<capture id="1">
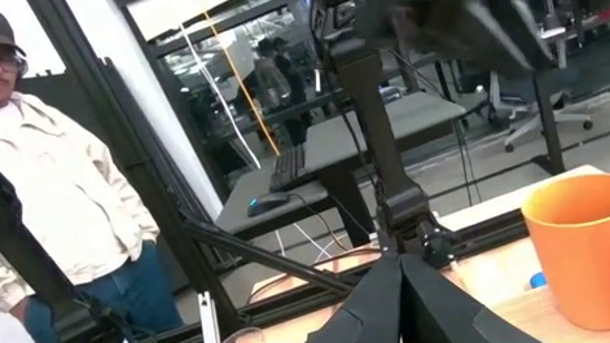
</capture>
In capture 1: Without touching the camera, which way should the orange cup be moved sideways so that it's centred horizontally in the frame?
left

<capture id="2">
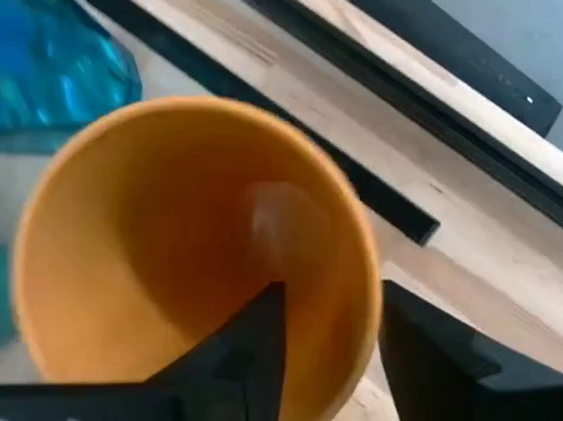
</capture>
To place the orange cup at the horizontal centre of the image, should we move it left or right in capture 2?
right

